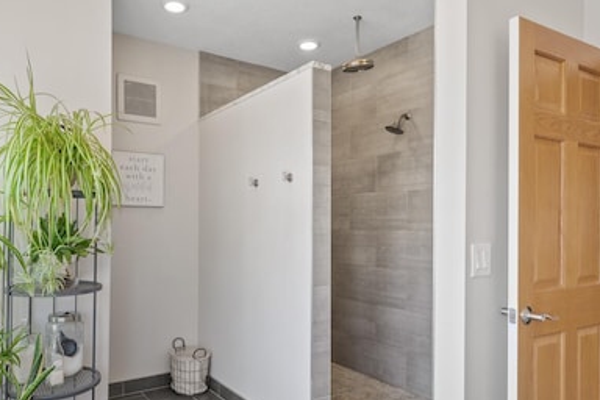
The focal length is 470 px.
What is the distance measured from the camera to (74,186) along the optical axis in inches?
84.4

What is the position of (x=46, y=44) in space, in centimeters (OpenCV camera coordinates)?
(-126, -76, 227)

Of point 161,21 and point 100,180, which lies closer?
point 100,180

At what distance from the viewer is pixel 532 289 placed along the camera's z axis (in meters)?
1.84

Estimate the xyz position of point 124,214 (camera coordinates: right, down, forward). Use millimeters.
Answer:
(-1307, 113, 3347)

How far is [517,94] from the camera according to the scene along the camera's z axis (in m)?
1.83

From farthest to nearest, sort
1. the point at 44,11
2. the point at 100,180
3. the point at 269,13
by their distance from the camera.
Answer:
the point at 269,13 > the point at 44,11 > the point at 100,180

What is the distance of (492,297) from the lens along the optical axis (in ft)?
6.23

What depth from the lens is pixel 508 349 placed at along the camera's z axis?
1.79m

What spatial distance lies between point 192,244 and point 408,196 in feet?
5.59

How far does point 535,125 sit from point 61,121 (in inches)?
75.7

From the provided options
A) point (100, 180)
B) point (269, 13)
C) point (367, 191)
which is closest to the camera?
point (100, 180)

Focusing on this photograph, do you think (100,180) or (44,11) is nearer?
(100,180)

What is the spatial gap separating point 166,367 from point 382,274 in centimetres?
184

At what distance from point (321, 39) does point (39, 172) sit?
2.55m

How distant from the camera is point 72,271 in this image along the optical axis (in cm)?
222

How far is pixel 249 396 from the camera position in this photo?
297cm

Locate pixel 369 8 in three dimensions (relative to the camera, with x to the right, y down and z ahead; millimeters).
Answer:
(431, -1228, 3228)

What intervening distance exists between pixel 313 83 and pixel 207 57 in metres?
1.63

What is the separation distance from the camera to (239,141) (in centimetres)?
322

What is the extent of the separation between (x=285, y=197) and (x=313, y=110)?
52 cm

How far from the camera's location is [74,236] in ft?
6.40

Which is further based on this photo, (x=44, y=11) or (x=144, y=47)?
(x=144, y=47)
